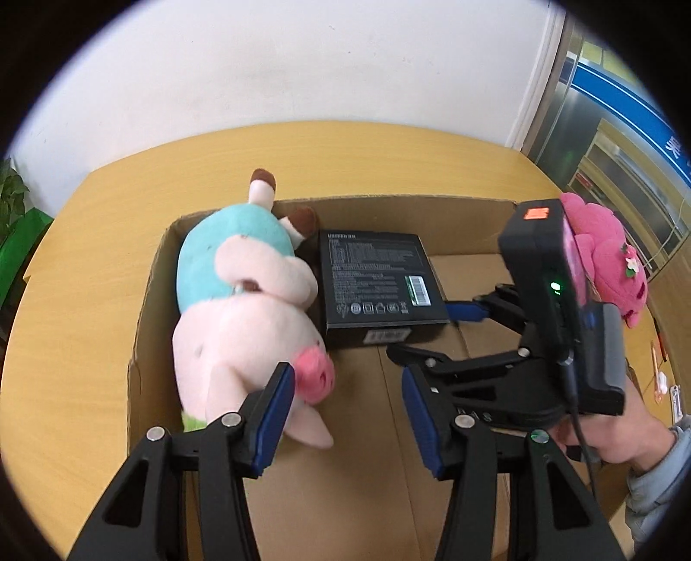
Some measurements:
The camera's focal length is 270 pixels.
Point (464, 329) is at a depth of 0.24 metres.
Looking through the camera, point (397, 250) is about 0.23 metres away.
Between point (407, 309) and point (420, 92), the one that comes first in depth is point (407, 309).
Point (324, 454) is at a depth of 0.17 metres.
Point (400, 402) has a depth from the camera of 0.20 metres.
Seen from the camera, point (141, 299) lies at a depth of 0.23 metres.
